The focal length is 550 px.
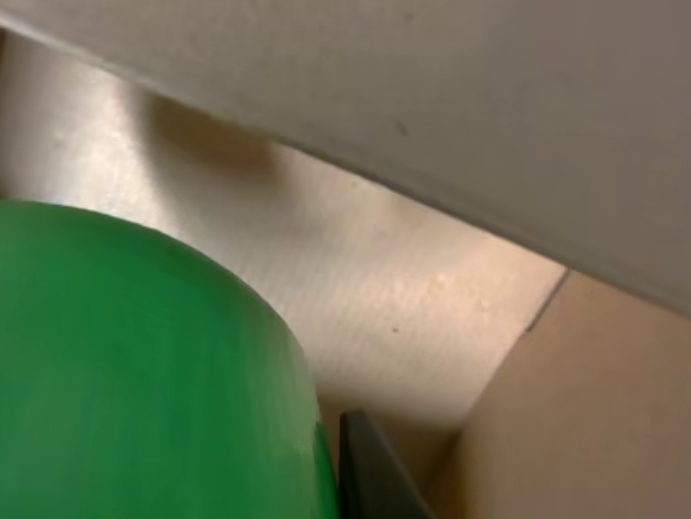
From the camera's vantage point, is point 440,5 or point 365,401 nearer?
point 440,5

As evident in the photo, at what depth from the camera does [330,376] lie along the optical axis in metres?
0.194

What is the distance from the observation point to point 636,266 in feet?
0.263

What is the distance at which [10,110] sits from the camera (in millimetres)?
147

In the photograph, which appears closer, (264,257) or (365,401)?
(264,257)

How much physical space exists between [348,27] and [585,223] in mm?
42

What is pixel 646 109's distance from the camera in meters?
0.089

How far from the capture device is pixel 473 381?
20.1 cm

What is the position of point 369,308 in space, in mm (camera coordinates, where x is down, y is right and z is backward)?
(16, 8, -185)

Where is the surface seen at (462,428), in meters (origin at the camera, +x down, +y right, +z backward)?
(0.062, 0.043, -0.206)

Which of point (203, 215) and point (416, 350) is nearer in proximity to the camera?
point (203, 215)

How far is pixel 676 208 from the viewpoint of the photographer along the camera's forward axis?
0.086m

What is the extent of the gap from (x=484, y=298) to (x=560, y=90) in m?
0.114

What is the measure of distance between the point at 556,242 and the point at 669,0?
5.7 centimetres

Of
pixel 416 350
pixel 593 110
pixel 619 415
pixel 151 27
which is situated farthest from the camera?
pixel 416 350

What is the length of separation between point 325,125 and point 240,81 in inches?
0.43

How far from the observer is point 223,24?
0.063 metres

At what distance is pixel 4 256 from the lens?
0.206 ft

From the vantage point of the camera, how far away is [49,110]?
149 millimetres

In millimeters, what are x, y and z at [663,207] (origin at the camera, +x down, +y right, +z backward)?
(-8, 48, -85)

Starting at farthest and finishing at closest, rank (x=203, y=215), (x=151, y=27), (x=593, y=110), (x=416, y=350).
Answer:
(x=416, y=350), (x=203, y=215), (x=593, y=110), (x=151, y=27)

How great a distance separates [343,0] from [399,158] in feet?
0.072

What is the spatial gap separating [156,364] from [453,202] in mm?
41
